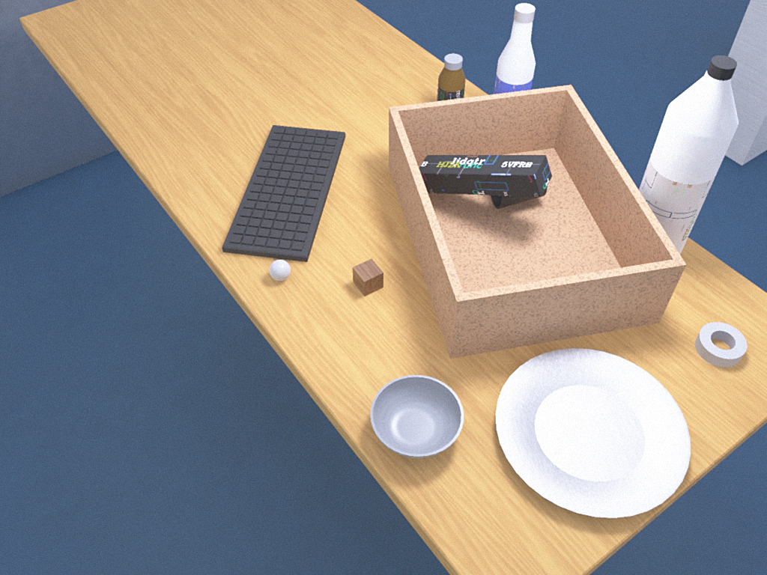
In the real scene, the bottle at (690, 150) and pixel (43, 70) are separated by 69 inches, point to point.
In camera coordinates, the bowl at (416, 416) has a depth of 36 inches.
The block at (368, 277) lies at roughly 41 inches from the camera.
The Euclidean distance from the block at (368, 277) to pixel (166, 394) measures 35 inches.
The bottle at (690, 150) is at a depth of 37 inches.
